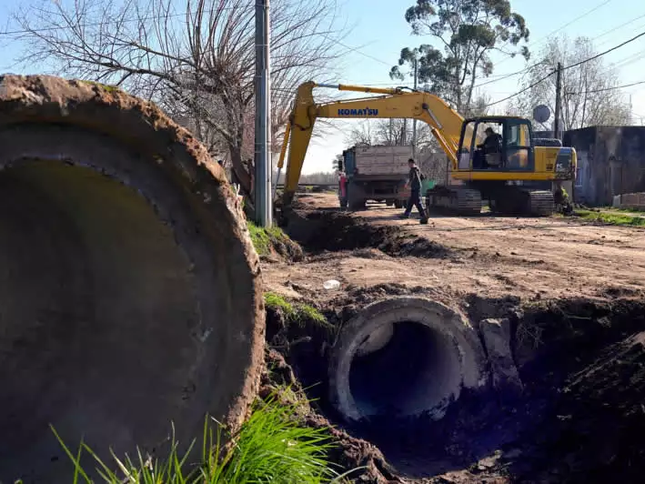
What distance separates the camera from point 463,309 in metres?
6.57

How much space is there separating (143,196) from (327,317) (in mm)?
3295

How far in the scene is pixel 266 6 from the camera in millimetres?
12833

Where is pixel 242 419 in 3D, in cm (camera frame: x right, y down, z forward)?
(-42, 94, 368)

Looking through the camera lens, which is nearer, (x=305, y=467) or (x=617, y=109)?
(x=305, y=467)

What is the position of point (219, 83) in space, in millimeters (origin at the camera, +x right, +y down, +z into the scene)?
(-2360, -3645, 15958)

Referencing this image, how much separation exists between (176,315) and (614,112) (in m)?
55.4

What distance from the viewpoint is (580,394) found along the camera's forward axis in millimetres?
5554

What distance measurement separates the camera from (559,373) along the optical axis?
6.14 m

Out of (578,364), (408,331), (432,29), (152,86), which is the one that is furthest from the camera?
(432,29)

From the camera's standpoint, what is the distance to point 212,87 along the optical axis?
16.0 m

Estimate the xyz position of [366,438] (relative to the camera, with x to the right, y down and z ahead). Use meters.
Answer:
(0.38, 1.69, 5.96)

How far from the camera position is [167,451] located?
3.61 metres

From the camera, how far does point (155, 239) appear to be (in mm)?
3614

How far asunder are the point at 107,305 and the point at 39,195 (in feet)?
2.35

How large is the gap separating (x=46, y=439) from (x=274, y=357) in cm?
224

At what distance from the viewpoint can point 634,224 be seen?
1668 centimetres

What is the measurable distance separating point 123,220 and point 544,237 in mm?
10481

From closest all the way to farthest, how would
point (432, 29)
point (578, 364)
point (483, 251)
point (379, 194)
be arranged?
1. point (578, 364)
2. point (483, 251)
3. point (379, 194)
4. point (432, 29)

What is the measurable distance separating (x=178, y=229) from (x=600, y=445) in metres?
3.37

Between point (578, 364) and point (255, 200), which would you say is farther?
point (255, 200)

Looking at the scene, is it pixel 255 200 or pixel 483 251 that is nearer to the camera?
pixel 483 251

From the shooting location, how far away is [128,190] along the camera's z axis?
3.44 metres
